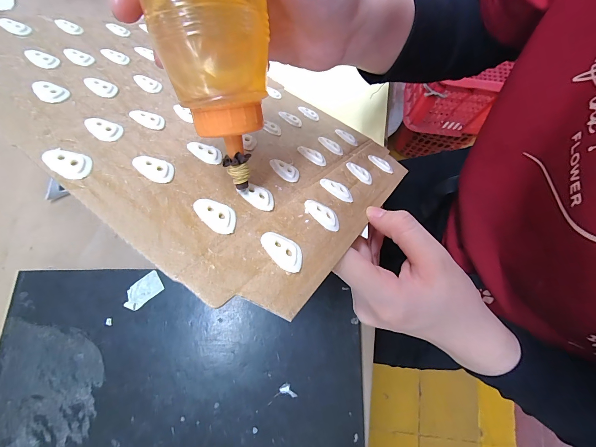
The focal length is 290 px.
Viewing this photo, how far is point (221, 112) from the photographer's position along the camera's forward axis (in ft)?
0.425

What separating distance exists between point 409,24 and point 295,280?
200mm

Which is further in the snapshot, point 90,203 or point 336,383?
point 336,383

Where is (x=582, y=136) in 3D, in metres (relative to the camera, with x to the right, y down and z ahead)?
(0.207, -0.064, 0.207)

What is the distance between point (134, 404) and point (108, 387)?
0.026 m

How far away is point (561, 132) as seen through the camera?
231 millimetres

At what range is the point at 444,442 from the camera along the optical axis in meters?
0.870

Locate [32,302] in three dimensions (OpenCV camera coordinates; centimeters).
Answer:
(-23.2, 6.9, 25.0)

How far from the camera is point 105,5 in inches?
13.97

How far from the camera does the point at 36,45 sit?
212mm

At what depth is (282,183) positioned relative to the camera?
18.7 cm

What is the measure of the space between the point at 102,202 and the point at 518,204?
0.335m

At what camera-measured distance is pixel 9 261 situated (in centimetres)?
27.3

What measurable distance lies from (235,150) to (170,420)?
22.3 cm

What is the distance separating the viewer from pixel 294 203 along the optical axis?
0.176 meters

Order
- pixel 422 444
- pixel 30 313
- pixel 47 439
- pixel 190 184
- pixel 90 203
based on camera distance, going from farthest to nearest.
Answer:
pixel 422 444, pixel 30 313, pixel 47 439, pixel 190 184, pixel 90 203

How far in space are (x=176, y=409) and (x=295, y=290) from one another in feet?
0.603

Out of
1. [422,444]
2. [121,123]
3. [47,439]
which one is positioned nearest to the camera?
[121,123]

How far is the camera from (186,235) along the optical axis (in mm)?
136

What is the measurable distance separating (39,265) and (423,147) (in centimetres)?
106.4

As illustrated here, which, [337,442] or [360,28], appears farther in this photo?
[337,442]

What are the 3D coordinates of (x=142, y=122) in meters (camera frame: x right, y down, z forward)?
(-0.103, -0.067, 0.189)

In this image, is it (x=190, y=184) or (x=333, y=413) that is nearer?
(x=190, y=184)
